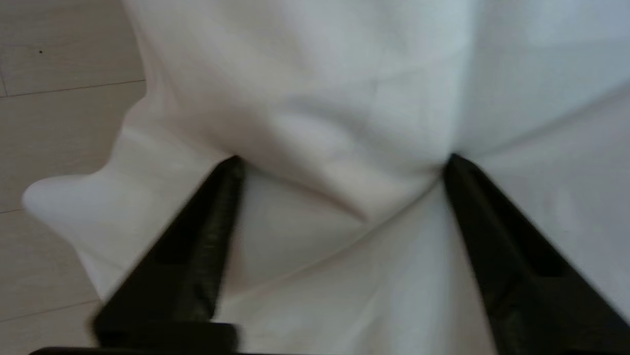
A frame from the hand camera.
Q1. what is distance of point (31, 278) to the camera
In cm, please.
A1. 59.8 centimetres

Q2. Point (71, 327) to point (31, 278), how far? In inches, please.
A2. 4.8 inches

